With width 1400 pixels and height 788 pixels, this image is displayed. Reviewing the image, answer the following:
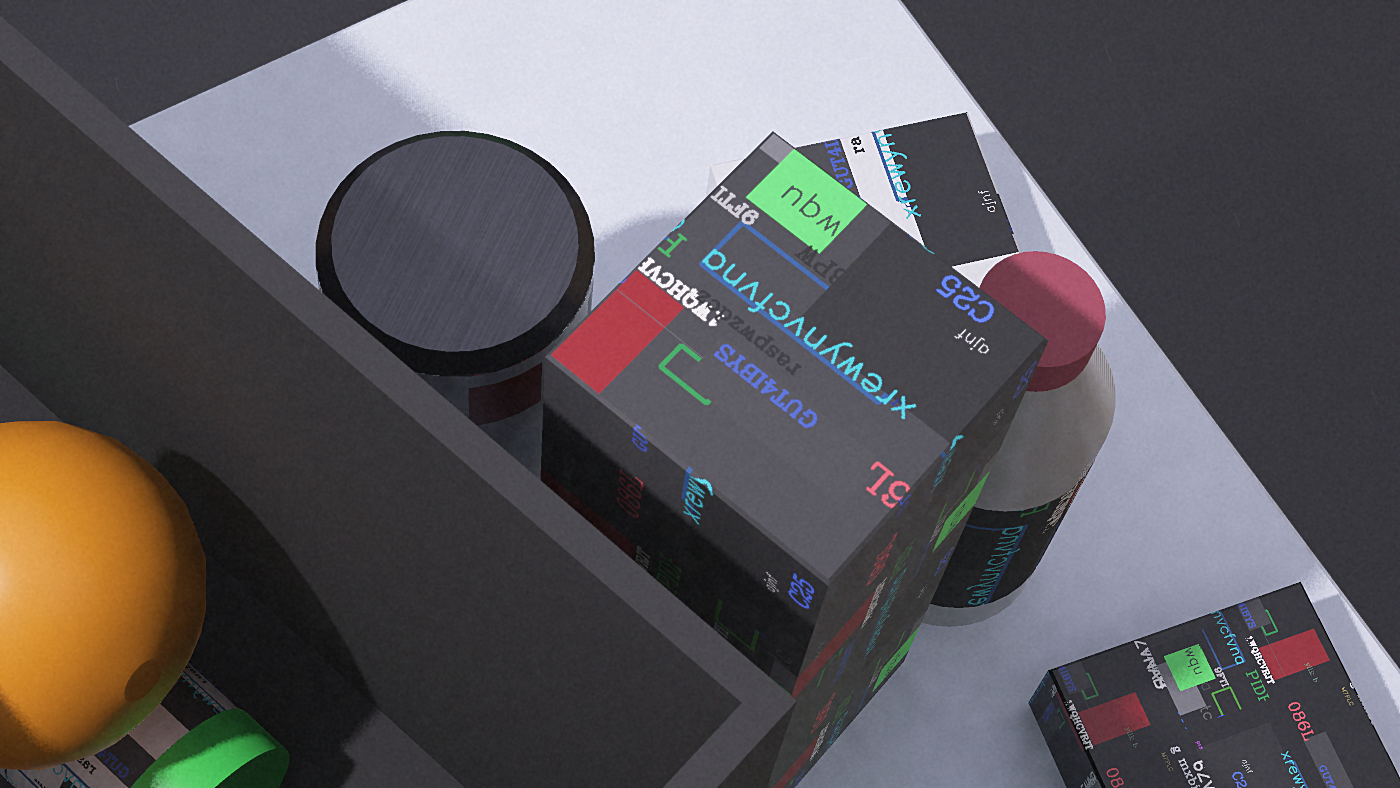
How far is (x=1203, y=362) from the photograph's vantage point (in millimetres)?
1624

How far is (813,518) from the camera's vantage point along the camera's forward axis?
470mm

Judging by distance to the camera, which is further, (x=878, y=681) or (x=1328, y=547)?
(x=1328, y=547)

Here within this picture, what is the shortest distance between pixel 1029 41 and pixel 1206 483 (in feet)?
3.496

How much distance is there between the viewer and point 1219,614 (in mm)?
650

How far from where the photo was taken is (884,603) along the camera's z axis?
0.551 m

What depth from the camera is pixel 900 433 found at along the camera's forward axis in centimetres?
47.9

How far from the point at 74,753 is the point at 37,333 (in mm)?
124

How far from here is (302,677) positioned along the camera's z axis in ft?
2.135

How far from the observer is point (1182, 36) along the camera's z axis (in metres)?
1.736

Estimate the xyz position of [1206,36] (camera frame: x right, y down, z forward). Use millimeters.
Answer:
(360, -254, 1737)

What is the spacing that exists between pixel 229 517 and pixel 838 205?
19.8 centimetres

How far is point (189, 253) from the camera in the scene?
475 mm

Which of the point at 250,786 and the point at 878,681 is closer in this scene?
the point at 250,786

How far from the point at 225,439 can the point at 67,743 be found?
0.076 metres

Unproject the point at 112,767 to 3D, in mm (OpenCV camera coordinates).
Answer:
(-141, 90, 585)

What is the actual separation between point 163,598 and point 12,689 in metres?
0.038

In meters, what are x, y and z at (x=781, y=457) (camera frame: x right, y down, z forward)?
(0.016, 0.012, 0.475)

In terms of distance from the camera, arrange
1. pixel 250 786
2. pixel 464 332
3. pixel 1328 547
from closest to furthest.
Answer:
1. pixel 464 332
2. pixel 250 786
3. pixel 1328 547

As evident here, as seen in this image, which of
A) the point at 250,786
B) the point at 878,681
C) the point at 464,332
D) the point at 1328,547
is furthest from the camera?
the point at 1328,547

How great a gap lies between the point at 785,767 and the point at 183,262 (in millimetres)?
208

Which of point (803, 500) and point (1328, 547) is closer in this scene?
point (803, 500)

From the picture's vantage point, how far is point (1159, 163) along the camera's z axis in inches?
66.48
